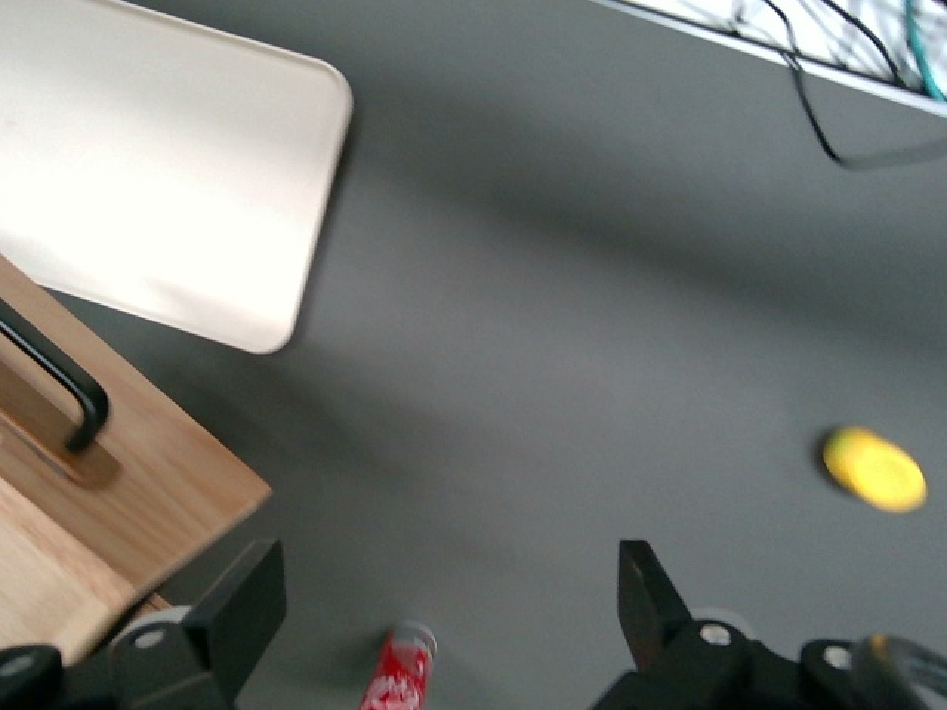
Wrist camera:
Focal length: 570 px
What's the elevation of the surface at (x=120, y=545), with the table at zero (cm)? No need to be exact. about 29 centimetres
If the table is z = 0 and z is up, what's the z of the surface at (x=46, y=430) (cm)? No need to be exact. about 26 centimetres
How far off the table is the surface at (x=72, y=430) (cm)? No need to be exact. about 26 centimetres
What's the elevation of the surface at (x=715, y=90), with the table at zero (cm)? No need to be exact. about 0 centimetres
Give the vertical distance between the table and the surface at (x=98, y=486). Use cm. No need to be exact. about 27 centimetres
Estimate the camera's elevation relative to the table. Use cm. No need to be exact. about 53 centimetres
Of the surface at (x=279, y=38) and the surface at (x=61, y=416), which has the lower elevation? the surface at (x=279, y=38)
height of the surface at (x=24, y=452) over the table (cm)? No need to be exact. about 28 centimetres
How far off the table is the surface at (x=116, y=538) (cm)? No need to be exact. about 29 centimetres
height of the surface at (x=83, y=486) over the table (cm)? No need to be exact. about 27 centimetres
